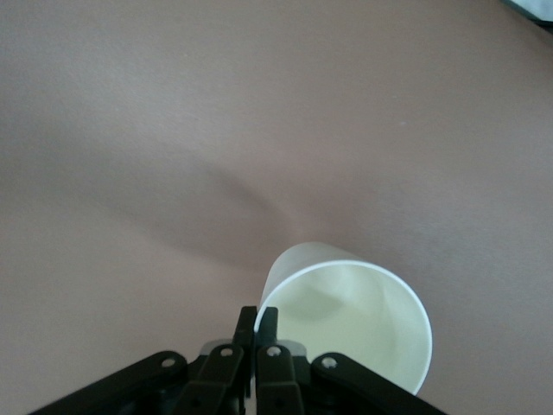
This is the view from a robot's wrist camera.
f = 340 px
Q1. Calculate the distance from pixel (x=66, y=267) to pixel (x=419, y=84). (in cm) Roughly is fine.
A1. 32

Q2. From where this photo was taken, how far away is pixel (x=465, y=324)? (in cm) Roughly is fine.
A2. 30

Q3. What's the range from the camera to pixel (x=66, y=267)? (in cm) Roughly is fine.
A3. 27

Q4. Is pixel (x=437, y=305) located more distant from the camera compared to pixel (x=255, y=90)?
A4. Yes.

